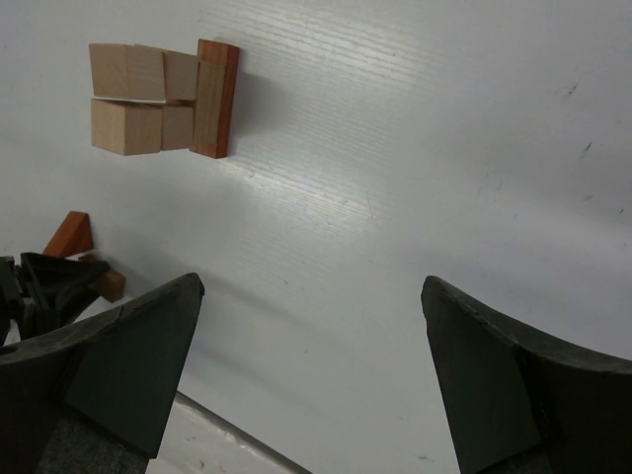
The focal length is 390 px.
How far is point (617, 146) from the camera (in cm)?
22.7
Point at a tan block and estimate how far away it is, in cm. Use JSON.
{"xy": [125, 127], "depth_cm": 23.4}
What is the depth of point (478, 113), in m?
0.251
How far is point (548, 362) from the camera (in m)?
0.067
